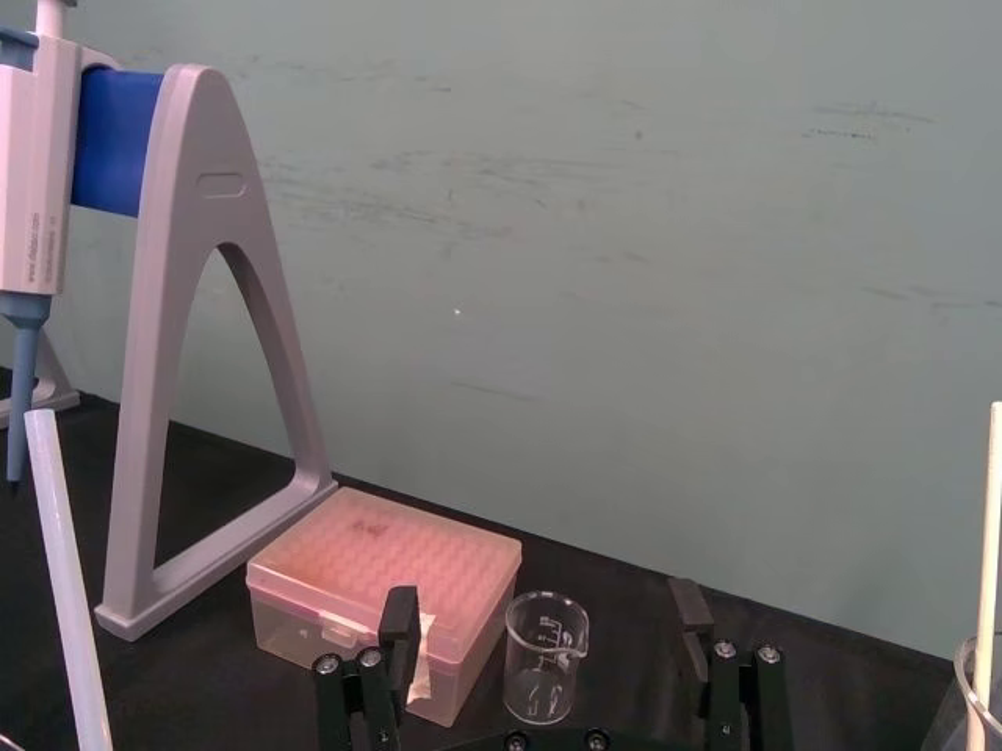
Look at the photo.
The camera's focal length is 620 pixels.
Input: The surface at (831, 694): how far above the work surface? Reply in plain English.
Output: It's 0 millimeters up.
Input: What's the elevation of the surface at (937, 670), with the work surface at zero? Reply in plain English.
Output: Its height is 0 millimeters.
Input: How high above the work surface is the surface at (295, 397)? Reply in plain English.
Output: It's 88 millimeters up.
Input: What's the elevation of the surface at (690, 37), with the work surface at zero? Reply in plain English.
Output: Its height is 340 millimeters.
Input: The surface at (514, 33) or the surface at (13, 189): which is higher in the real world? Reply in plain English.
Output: It's the surface at (514, 33).
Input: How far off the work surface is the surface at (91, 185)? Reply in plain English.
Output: It's 211 millimeters up.
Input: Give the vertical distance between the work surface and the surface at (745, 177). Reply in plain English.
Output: Its height is 231 millimeters.
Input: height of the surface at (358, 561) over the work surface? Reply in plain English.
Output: Its height is 49 millimeters.
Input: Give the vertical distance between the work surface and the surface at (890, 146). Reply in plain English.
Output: It's 268 millimeters up.
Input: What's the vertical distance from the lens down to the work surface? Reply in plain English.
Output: It's 256 millimeters up.
